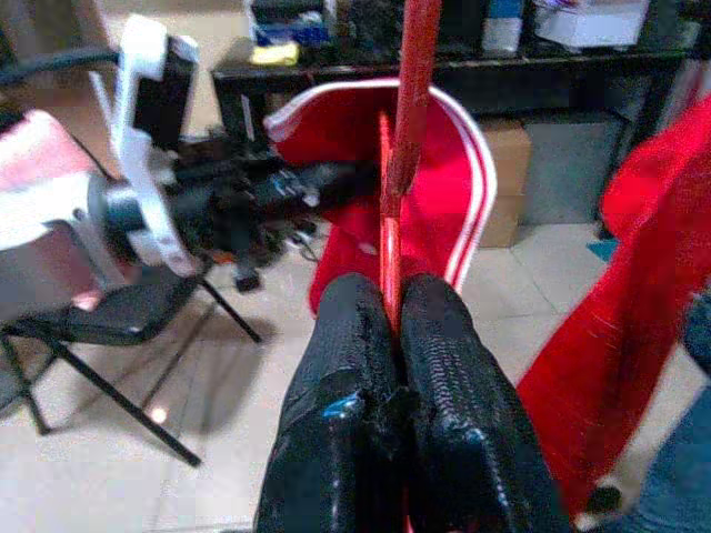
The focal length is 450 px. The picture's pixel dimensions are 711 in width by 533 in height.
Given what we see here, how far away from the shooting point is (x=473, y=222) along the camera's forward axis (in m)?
0.171

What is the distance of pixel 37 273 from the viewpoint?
0.658 ft

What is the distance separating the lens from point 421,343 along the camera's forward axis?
68 millimetres

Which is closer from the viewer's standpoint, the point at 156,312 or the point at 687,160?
the point at 687,160

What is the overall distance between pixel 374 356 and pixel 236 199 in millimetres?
169

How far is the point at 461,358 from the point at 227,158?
0.624ft

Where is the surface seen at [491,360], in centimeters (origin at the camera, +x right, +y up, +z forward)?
(2.1, -1.5, 6.8)

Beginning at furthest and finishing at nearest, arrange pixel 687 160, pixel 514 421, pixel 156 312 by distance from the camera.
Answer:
pixel 156 312 → pixel 687 160 → pixel 514 421

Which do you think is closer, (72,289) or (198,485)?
(72,289)

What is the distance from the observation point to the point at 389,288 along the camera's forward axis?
8.6 cm

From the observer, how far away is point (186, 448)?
995 millimetres

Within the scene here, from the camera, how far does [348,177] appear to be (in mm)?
212

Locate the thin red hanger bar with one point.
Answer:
(417, 133)

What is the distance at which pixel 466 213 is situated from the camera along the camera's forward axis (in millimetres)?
173

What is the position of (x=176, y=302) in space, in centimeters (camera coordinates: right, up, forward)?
(-35.2, -8.3, 87.4)

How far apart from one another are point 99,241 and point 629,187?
497mm

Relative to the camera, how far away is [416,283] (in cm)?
8.7

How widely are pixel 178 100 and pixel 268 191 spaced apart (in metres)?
0.056
